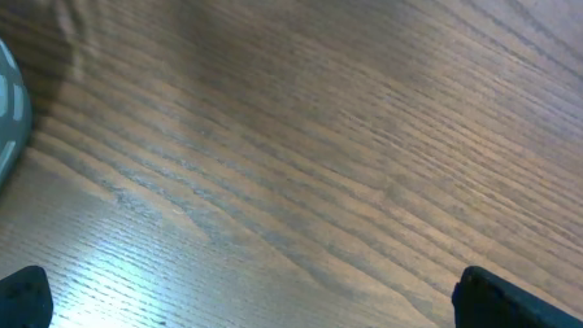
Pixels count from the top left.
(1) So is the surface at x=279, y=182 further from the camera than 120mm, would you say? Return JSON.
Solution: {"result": true}
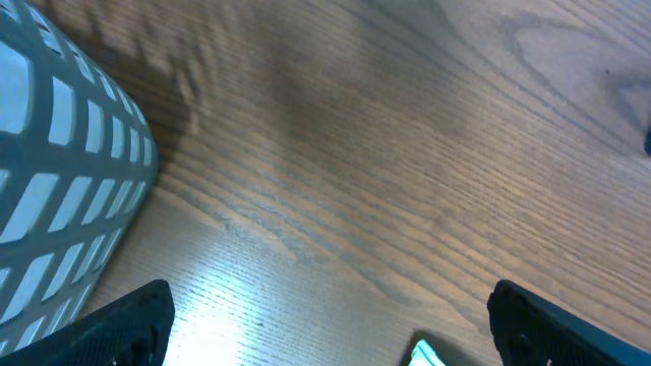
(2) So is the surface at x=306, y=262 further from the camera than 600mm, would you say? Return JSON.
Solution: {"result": false}
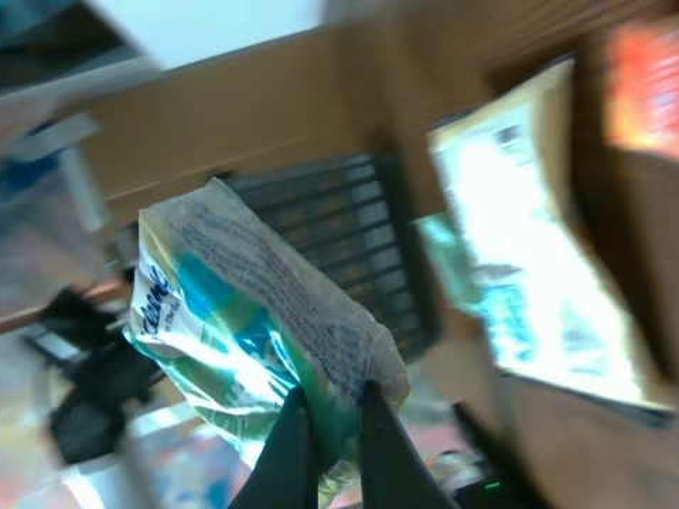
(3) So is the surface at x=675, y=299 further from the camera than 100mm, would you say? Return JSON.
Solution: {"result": true}
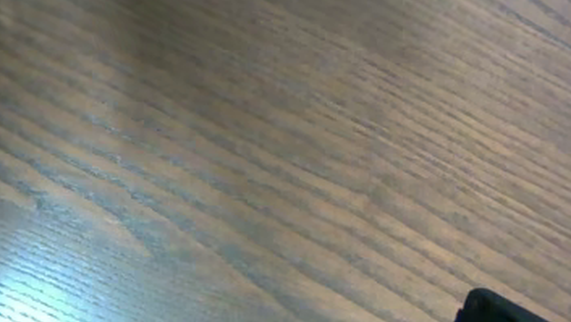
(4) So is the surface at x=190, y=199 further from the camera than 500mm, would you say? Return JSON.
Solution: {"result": false}
